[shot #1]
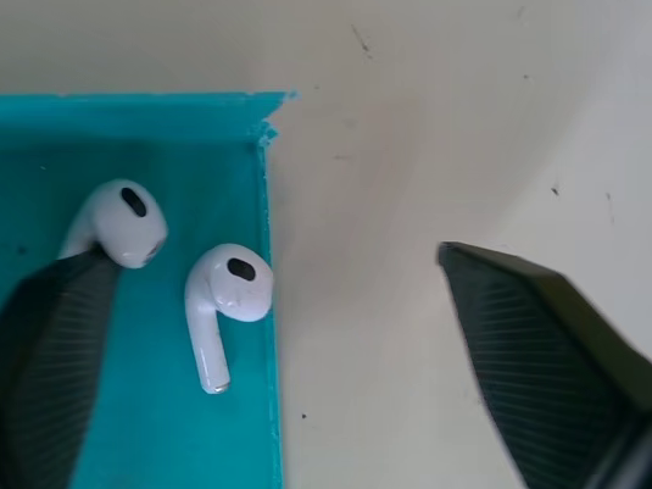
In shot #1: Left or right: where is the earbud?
left
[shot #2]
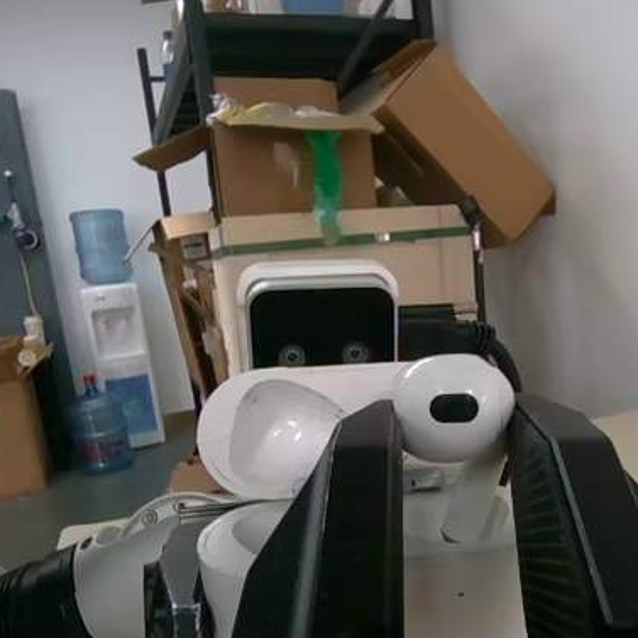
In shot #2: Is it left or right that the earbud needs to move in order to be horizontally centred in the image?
left
